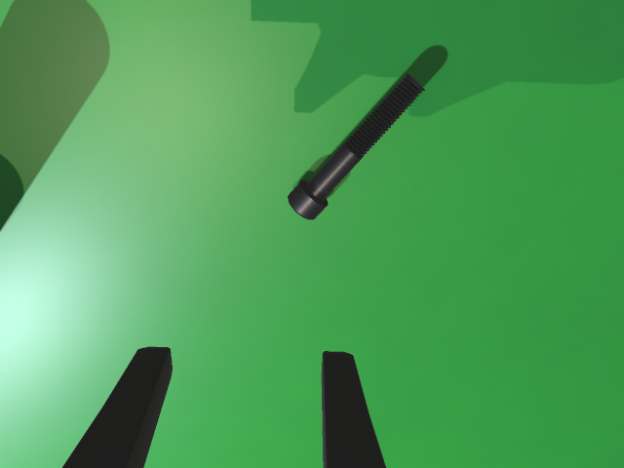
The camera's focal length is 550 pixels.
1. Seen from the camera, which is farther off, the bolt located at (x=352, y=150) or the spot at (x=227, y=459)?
the spot at (x=227, y=459)
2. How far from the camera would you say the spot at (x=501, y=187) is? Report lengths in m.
0.194 m
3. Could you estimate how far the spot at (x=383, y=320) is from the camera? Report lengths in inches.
8.8 in
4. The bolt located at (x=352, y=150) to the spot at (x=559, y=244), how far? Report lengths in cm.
8.9 cm
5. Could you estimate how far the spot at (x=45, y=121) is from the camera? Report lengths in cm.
18.3 cm
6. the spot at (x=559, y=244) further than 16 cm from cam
yes
